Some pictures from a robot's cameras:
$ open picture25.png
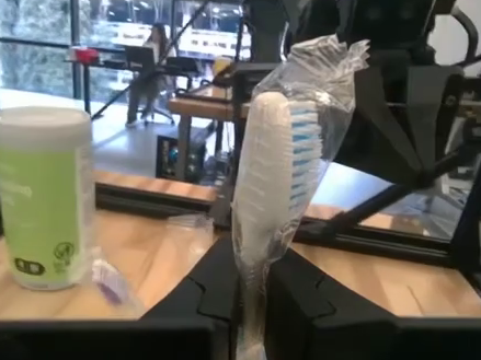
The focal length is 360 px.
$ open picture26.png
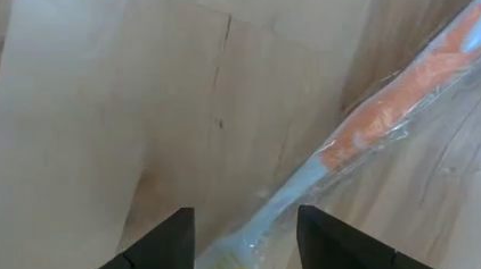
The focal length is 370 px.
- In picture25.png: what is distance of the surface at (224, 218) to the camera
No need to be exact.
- Roughly 0.6 m.
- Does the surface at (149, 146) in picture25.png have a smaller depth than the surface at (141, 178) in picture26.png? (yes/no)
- No.
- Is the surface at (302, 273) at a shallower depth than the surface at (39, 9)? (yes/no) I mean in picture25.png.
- Yes.
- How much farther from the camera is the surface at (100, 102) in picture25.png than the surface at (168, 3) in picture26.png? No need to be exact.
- 4.1 m.
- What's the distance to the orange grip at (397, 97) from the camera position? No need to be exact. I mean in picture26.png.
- Roughly 0.1 m.
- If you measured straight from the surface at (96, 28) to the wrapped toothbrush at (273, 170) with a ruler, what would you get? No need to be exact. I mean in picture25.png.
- Roughly 4.9 m.
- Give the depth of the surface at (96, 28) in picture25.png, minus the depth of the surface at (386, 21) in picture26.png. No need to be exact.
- 4.1 m.
